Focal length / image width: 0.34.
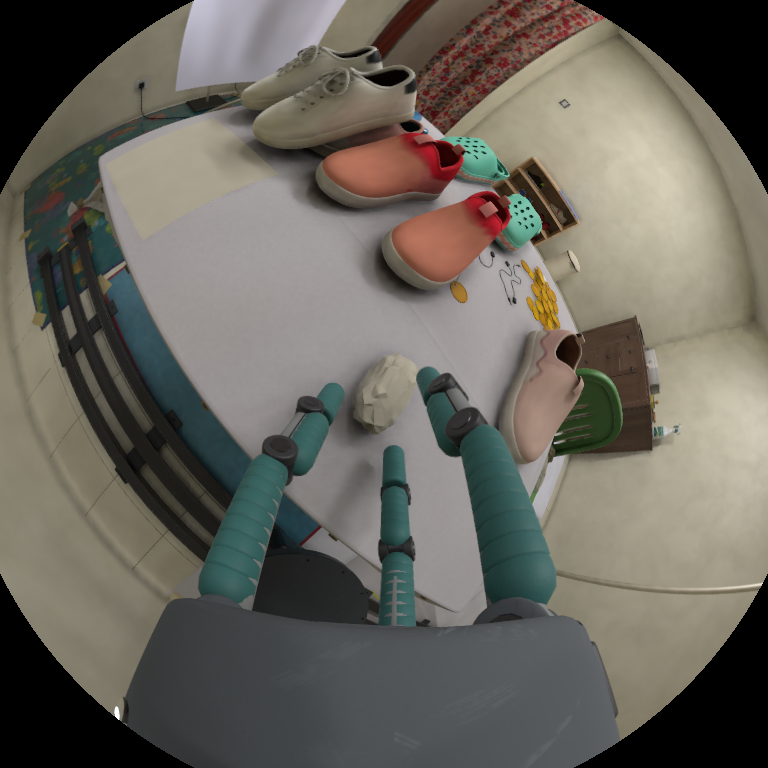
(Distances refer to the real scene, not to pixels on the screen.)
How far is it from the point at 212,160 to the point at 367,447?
32.8 cm

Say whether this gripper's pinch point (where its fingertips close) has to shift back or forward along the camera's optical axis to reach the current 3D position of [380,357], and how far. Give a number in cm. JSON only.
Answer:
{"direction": "forward", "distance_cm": 5.2}

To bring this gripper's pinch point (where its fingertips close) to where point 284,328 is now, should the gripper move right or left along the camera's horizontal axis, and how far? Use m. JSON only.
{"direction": "left", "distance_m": 0.074}

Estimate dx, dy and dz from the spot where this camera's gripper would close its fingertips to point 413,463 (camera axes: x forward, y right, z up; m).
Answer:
(0.053, 0.026, -0.047)

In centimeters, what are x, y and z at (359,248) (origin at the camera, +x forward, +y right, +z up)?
(22.4, -2.4, 13.0)

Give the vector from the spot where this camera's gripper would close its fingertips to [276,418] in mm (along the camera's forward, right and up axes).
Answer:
(2, -75, -2)

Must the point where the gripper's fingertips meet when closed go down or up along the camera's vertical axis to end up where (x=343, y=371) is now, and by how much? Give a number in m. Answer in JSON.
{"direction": "up", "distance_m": 0.032}

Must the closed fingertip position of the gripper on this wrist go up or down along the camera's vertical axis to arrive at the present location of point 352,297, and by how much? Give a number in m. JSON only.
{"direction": "up", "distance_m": 0.097}

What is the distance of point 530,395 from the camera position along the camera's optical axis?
0.27 m

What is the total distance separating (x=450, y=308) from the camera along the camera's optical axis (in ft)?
0.90

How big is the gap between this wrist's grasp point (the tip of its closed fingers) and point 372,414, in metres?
0.01

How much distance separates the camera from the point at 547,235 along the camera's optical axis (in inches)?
75.10

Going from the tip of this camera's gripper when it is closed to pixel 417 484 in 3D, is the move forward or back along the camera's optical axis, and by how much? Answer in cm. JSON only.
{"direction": "forward", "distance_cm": 5.2}

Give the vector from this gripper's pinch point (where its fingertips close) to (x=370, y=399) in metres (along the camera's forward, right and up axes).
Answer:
(0.013, -0.010, 0.012)

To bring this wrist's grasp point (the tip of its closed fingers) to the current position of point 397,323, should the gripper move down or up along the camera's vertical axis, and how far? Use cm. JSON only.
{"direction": "up", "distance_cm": 7.8}

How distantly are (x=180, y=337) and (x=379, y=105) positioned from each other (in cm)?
29.2

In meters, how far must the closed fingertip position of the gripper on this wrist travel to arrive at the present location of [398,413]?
0.03

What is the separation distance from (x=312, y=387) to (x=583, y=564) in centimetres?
197.0

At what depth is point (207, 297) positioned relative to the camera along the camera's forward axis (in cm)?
15.1

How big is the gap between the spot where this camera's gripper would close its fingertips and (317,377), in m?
0.06
